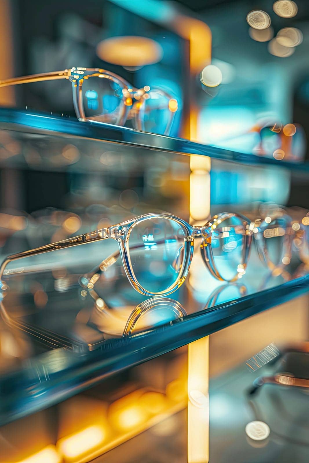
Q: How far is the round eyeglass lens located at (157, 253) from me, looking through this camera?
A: Roughly 36.8 cm.
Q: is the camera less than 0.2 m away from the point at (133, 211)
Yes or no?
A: No.
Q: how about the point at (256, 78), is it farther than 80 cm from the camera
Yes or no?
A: No.
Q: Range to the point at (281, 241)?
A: That's 45.9 cm.
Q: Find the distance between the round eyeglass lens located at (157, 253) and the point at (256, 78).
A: ~24.7 cm
